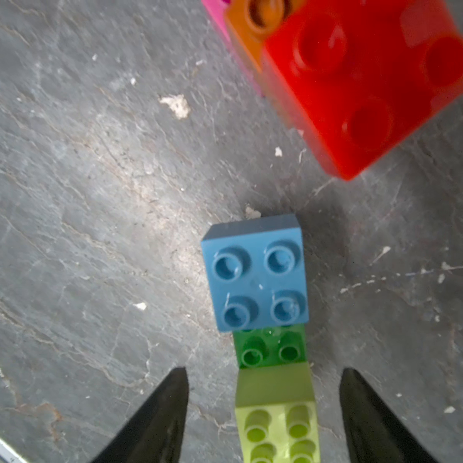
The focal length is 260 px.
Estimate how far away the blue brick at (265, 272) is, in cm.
8.3
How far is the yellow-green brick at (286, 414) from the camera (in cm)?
10.1
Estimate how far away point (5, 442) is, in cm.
15.6
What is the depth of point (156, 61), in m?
0.101
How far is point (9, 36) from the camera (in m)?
0.099
